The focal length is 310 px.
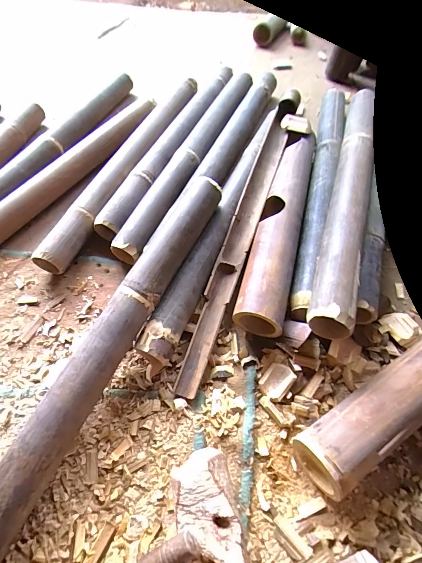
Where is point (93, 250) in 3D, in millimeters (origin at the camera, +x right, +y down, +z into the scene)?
(-235, -61, 619)

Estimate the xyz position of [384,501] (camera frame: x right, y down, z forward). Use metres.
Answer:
(0.217, 0.275, 0.387)

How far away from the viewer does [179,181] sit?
2.098ft

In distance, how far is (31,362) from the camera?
1.648 ft

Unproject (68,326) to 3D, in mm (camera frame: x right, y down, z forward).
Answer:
(-245, 78, 532)

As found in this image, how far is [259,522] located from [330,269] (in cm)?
33.9

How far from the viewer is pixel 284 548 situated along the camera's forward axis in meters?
0.37

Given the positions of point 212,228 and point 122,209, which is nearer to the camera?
point 212,228

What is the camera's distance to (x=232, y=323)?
1.734ft

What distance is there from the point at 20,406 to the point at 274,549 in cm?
39.8

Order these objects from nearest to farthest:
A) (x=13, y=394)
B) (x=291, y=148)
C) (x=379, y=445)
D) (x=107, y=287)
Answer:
(x=379, y=445) → (x=13, y=394) → (x=107, y=287) → (x=291, y=148)

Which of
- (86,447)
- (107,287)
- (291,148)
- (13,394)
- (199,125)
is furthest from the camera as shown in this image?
(199,125)

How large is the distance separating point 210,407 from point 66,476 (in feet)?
0.69

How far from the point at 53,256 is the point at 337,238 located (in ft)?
1.57

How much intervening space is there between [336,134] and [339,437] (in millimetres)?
621

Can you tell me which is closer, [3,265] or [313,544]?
[313,544]

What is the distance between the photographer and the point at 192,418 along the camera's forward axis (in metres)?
0.45

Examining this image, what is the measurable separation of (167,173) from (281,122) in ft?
0.89

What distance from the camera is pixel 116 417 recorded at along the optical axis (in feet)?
1.48

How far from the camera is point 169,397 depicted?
46.3 cm

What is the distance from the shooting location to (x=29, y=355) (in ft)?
1.67

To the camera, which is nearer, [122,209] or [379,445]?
[379,445]

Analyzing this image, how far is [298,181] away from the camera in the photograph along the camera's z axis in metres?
0.60
